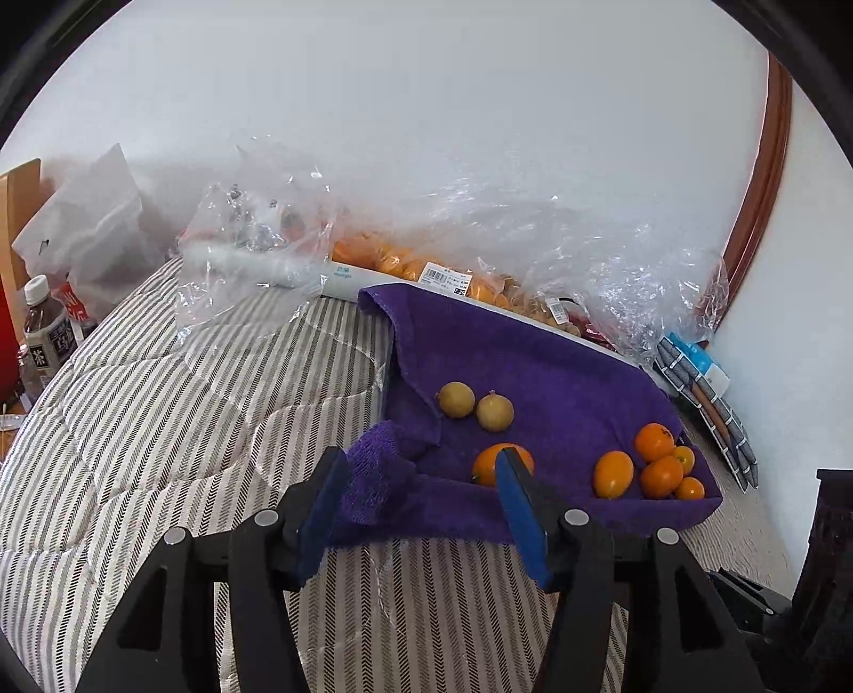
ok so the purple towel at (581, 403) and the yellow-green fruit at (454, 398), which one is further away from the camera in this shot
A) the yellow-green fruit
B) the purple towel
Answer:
B
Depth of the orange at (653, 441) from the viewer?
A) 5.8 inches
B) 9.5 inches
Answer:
B
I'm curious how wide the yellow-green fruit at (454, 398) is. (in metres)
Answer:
0.026 metres
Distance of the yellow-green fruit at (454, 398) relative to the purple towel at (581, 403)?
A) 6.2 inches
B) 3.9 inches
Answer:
A
